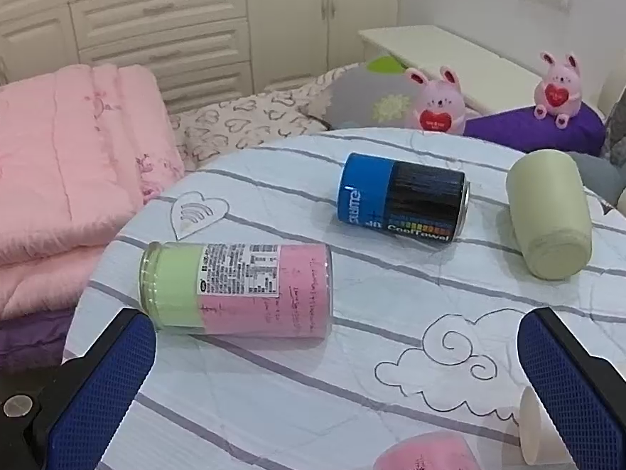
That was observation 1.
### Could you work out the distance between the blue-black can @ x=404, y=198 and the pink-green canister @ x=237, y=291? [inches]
6.4 inches

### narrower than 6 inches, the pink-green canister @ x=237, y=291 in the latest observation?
Yes

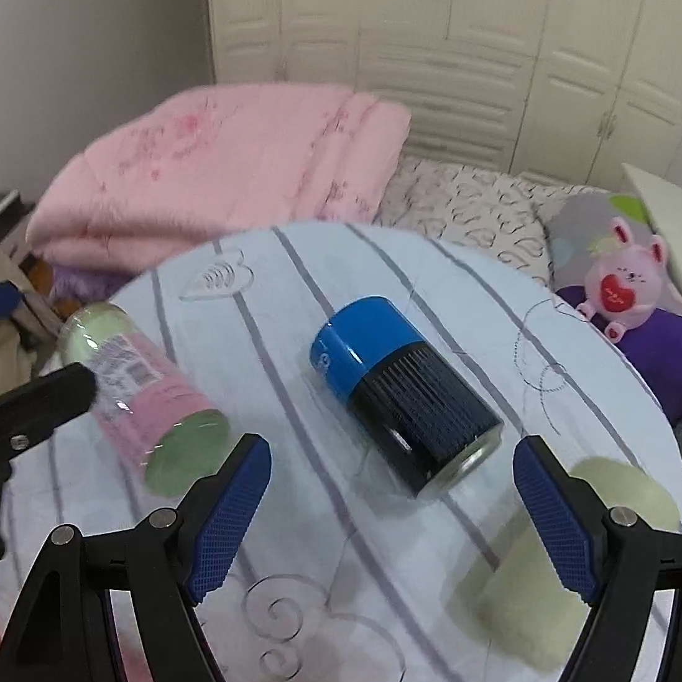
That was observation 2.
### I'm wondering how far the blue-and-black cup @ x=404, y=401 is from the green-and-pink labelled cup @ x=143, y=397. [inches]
5.5 inches

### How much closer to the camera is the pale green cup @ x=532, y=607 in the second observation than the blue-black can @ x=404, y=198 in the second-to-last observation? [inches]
9.3 inches

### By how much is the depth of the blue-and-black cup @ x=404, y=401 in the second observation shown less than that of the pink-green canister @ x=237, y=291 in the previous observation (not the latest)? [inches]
3.3 inches

